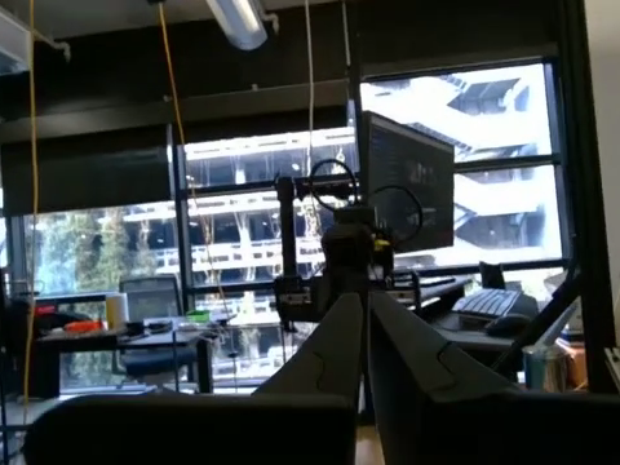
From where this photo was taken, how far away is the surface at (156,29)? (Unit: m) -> The surface at (156,29) sits 3.34 metres from the camera.
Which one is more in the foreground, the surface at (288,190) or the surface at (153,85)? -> Comparing the surface at (288,190) and the surface at (153,85), the smaller distance from the camera belongs to the surface at (288,190).
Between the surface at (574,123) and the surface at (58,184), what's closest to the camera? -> Of the surface at (574,123) and the surface at (58,184), the camera is closer to the surface at (574,123).
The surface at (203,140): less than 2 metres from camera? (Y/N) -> N
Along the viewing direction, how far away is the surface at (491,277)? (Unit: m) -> The scene depth at the surface at (491,277) is 2.24 metres.
